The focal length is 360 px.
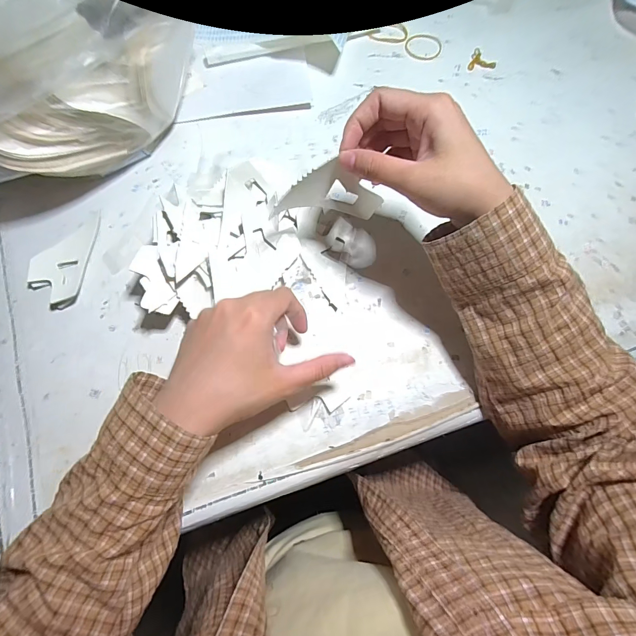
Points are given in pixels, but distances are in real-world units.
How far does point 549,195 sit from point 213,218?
34.1cm

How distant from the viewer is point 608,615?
161 mm

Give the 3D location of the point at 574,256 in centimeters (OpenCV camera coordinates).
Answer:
(25.1, -6.0, 35.7)

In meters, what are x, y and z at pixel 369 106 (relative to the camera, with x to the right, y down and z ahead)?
(0.034, -0.139, 0.240)

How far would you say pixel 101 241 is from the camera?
0.345 meters

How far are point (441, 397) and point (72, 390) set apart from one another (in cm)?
31.4

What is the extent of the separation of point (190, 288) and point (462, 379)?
0.815 feet

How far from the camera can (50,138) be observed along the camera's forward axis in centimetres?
29.2

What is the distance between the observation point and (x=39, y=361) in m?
0.317

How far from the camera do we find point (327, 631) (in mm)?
202

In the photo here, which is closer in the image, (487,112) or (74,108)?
(74,108)

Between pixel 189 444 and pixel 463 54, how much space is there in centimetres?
49.1

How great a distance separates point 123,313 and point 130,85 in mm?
189

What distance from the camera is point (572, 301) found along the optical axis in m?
0.255

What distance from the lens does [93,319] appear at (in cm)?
32.8

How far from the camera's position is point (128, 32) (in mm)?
275

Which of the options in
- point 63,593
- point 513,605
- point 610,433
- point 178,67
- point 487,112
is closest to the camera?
point 513,605

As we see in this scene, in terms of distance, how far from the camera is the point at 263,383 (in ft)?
0.783

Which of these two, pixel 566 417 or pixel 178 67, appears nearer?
pixel 566 417

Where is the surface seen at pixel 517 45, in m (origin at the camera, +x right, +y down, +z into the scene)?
(0.231, -0.315, 0.422)

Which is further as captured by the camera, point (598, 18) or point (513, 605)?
point (598, 18)

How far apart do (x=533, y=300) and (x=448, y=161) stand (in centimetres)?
11.1

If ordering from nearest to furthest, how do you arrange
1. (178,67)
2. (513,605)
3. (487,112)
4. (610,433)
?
(513,605), (610,433), (178,67), (487,112)
